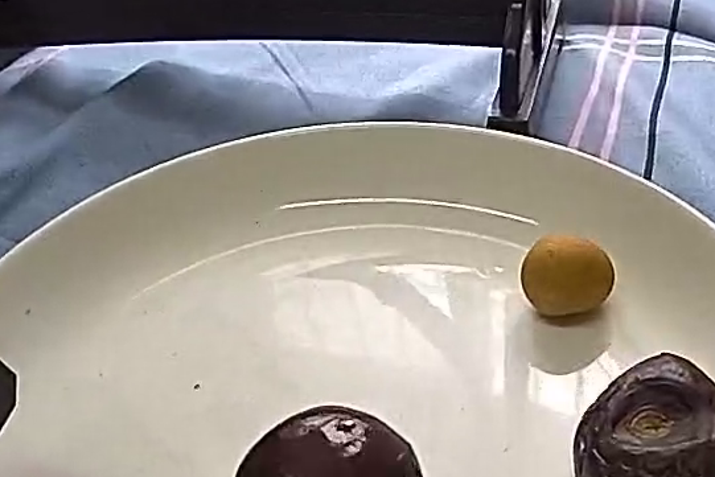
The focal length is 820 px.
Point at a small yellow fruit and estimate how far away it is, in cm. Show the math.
Location: (568, 275)
Opposite edges: (568, 235), (568, 317)
Size in pixels = 317 − 235 = 82 px
Actual size ≈ 2.4 cm
Depth = focal length × actual size ÷ size in pixels = 820 × 2.4 ÷ 82 = 24.0 cm
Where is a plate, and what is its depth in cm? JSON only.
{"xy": [253, 282], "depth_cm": 27.3}
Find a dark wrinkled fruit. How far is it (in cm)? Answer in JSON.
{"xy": [664, 443], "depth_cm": 17.6}
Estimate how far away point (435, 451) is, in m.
0.215
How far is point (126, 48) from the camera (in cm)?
44.9
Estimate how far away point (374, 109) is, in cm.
37.3
